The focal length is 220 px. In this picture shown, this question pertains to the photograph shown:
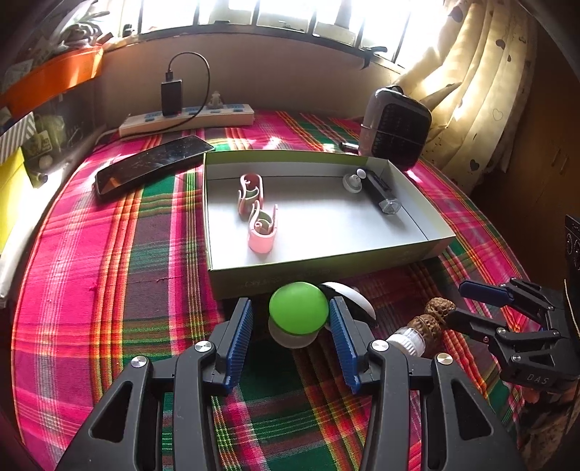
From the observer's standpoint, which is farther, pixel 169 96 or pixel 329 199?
pixel 169 96

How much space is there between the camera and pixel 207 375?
6.7 centimetres

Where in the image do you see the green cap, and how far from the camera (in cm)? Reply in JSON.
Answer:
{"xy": [298, 308], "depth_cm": 11.3}

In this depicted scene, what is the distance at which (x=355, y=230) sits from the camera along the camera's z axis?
21.6cm

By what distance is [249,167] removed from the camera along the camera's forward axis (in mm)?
230

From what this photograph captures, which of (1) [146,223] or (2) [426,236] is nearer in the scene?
(1) [146,223]

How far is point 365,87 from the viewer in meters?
0.484

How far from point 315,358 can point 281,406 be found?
0.127 feet

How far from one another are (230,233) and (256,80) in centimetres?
45.3

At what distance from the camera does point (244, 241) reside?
7.12 inches

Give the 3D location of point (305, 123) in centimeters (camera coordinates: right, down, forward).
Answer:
(3.3, -26.7, 43.1)

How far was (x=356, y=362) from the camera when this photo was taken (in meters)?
0.071

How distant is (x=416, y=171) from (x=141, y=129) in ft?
1.725

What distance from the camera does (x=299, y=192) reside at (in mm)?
239

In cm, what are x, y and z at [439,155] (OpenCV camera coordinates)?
(54.6, -32.9, 63.1)

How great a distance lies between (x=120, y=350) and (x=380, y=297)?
200 mm

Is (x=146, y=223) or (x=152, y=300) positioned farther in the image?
(x=146, y=223)

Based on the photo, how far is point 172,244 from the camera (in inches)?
6.61
